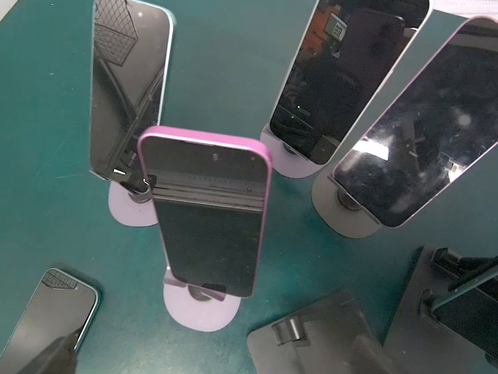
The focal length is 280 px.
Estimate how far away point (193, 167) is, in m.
0.147
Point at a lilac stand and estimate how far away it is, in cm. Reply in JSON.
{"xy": [203, 316], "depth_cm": 28.9}
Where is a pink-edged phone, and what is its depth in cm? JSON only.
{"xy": [208, 172], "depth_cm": 14.7}
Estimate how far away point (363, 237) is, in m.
0.301
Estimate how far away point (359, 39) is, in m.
0.203
